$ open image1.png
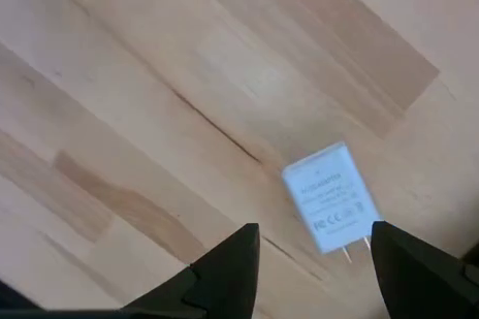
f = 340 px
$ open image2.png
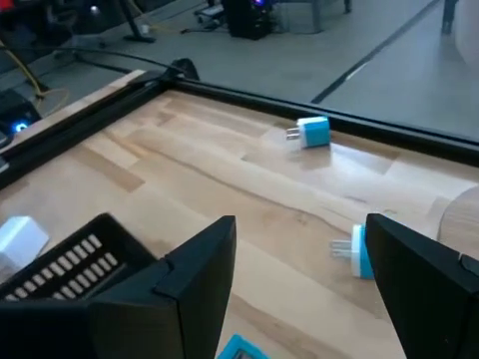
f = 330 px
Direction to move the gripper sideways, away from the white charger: right.
